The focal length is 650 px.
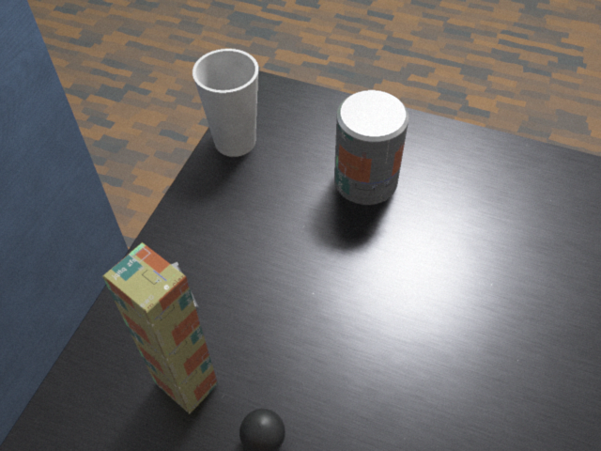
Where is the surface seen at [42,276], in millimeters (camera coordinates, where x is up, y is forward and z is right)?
(-94, 1192, -475)

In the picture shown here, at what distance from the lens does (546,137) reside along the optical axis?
2.02 meters

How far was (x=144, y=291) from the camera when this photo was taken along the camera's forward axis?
17.59 inches

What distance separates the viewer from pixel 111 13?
7.981 ft

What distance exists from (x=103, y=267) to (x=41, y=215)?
0.28 m

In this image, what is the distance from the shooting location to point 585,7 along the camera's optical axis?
2.41 meters

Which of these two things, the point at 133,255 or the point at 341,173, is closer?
the point at 133,255

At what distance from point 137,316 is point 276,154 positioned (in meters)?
0.36

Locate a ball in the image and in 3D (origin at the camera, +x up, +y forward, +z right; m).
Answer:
(262, 430), at (-0.172, 0.543, -0.032)

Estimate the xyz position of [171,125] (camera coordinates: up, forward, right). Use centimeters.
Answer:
(32.1, 207.9, -41.5)

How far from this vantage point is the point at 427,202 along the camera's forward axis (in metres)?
0.73

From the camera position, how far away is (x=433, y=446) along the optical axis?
57.2cm

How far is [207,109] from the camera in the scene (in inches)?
28.40

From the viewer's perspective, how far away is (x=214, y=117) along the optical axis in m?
0.72

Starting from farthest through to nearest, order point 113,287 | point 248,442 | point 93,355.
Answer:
1. point 93,355
2. point 248,442
3. point 113,287

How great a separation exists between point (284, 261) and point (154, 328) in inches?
9.85

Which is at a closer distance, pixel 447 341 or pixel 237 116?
pixel 447 341

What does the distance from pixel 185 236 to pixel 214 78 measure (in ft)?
0.61

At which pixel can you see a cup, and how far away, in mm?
(229, 105), 702 mm
